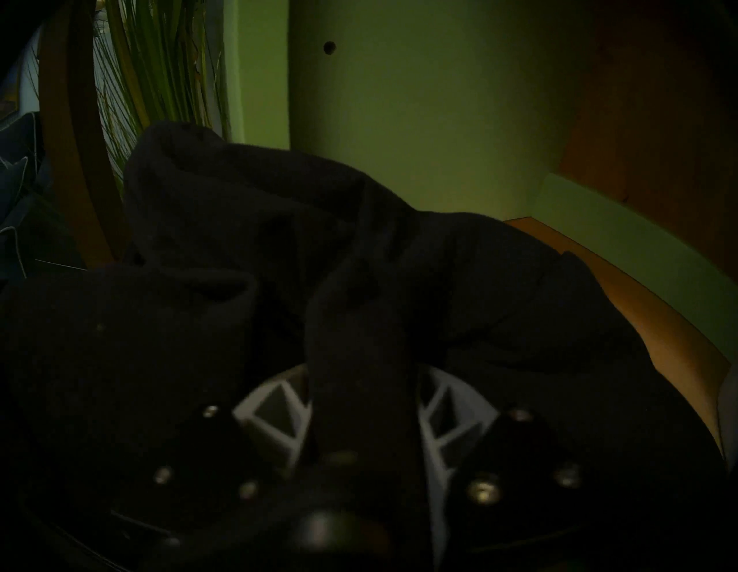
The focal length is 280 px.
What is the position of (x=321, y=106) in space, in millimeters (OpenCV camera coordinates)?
(-22, -93, 139)

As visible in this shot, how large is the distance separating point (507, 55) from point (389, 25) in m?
0.098

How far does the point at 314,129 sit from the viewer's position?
0.145m

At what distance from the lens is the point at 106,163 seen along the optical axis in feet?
0.988

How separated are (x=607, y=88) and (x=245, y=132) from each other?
313 millimetres

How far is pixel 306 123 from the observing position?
0.463 feet

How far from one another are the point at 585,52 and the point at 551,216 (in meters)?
0.161

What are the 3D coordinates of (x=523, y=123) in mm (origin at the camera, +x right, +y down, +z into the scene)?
(130, -131, 208)

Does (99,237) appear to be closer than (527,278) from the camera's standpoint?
No

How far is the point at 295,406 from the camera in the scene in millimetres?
83

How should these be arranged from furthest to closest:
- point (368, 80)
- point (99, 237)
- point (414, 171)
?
point (99, 237) → point (414, 171) → point (368, 80)

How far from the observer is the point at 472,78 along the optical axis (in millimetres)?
165

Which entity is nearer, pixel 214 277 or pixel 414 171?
pixel 214 277

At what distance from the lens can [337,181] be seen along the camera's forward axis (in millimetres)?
113

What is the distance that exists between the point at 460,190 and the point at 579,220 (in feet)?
0.442

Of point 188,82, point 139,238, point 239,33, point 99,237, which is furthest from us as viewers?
point 188,82

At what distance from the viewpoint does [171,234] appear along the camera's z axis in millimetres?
105

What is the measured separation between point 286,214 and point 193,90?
50.3 cm

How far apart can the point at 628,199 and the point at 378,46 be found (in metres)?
0.257

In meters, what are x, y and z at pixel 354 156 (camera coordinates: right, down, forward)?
(-0.006, -0.076, 0.164)

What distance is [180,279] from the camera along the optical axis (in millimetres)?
103

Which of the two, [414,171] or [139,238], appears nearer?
[139,238]

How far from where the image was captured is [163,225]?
0.104 metres
